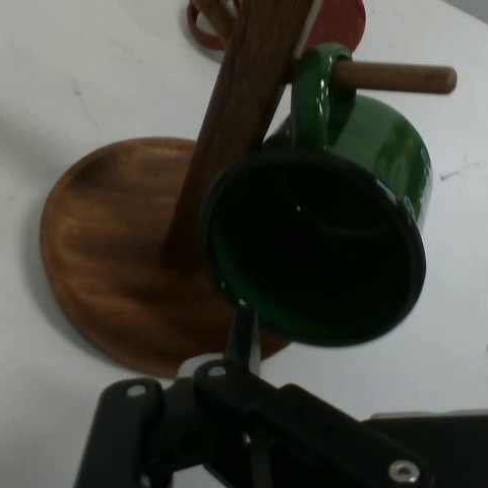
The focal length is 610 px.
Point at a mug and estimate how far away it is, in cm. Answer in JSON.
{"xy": [312, 223], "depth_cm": 27.5}
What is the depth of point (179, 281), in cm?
30.9
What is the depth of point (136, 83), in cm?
41.8
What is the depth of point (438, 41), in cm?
63.1
